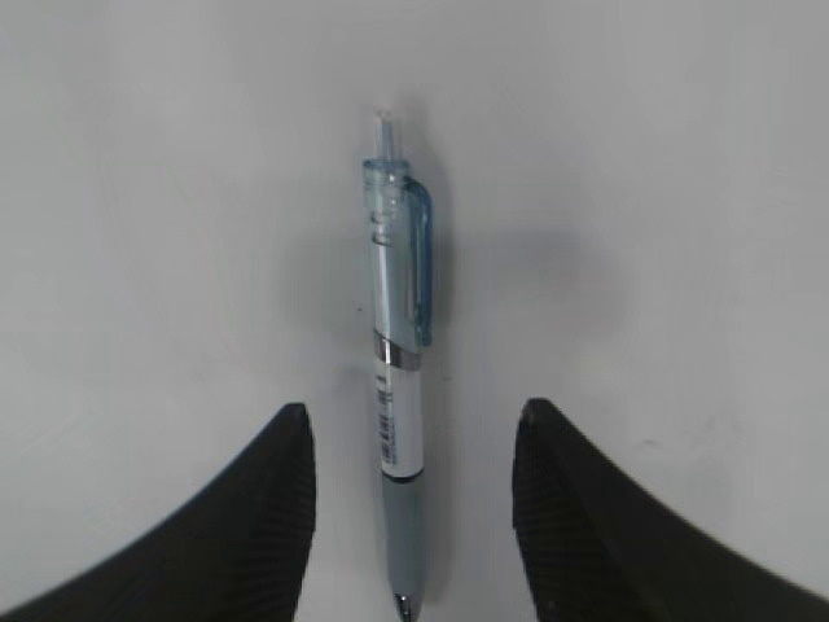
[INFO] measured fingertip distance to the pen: 2 inches
